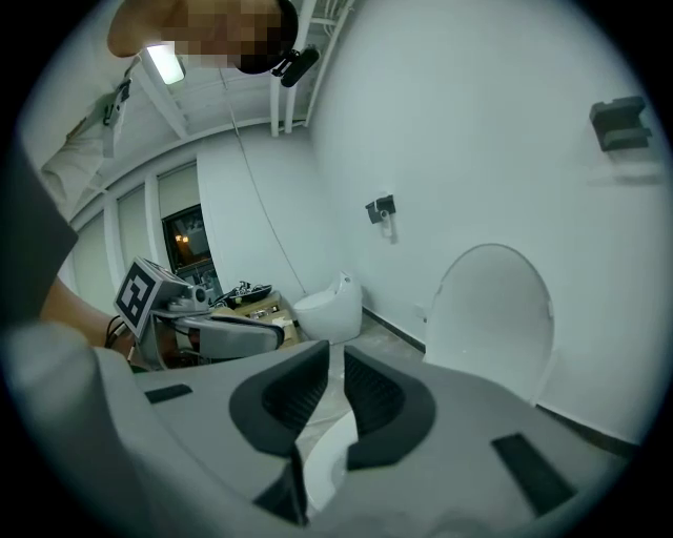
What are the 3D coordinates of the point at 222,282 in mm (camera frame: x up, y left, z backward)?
(-186, 1305, -1558)

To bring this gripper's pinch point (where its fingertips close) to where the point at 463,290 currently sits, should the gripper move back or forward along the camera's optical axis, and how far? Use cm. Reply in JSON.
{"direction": "forward", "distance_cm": 24.1}

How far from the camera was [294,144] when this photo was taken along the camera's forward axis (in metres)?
1.687

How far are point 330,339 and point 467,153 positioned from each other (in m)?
1.512

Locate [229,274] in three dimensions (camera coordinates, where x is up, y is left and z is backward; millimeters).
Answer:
(-102, 1215, -1582)

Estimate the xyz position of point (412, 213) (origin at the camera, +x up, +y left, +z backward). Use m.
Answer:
(0.277, -0.396, -0.780)

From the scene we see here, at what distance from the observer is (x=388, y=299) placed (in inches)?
49.13

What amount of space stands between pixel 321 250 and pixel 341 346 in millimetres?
1066

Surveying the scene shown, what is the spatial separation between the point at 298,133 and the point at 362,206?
150.4 cm

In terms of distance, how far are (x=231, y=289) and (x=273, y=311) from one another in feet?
2.355

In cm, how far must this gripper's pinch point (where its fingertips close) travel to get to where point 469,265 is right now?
40.5

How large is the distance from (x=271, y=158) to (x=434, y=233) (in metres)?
1.957

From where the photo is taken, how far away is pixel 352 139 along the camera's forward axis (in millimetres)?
1016

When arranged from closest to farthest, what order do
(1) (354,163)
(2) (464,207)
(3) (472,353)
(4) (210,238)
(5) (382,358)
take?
1. (5) (382,358)
2. (3) (472,353)
3. (2) (464,207)
4. (1) (354,163)
5. (4) (210,238)

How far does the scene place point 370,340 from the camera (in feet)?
4.189

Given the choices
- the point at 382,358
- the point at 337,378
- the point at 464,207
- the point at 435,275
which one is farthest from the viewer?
the point at 337,378

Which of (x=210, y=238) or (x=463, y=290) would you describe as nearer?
(x=463, y=290)

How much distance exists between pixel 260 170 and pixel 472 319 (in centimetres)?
220.1

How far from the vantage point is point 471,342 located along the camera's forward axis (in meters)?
0.312

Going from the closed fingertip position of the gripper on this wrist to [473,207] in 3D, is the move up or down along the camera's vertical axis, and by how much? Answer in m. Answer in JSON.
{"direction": "up", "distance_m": 0.274}

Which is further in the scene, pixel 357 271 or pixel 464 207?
pixel 357 271

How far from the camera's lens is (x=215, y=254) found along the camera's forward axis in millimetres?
1524

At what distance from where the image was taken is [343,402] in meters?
0.760

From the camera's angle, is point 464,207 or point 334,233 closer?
point 464,207

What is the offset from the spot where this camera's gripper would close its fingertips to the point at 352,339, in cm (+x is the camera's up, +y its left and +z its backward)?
(-61.6, -13.8, -124.4)

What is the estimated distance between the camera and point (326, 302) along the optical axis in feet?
4.215

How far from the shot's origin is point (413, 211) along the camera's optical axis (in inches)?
30.27
